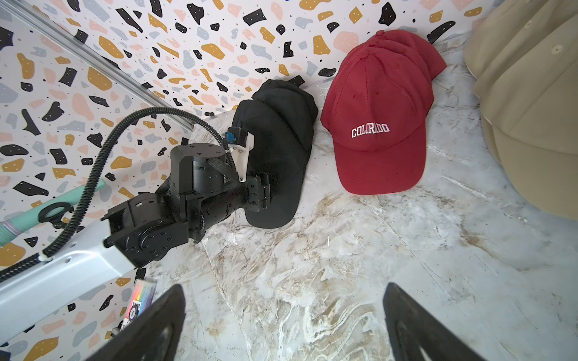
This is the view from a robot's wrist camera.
From the camera's view, the space between the red cap @ (380, 95) and the black cap @ (278, 117) lies on which side of the red cap @ (380, 95), right or left? Left.
Reading this photo left to right like a line of text, which comes first, the red cap @ (380, 95) or the black cap @ (278, 117)? The black cap.
